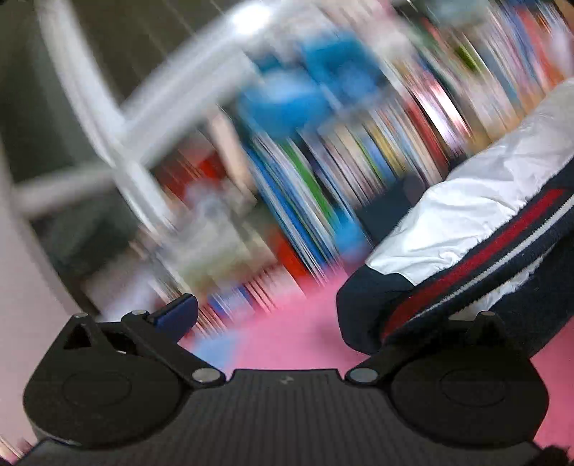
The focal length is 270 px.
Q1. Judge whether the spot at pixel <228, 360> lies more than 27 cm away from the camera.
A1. yes

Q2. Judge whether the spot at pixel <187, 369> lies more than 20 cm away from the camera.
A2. no

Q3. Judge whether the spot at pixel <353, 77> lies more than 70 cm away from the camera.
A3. no

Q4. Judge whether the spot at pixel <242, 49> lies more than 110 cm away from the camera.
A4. no

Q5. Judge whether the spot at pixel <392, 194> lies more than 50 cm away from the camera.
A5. no

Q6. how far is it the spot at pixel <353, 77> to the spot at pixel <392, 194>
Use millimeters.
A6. 258

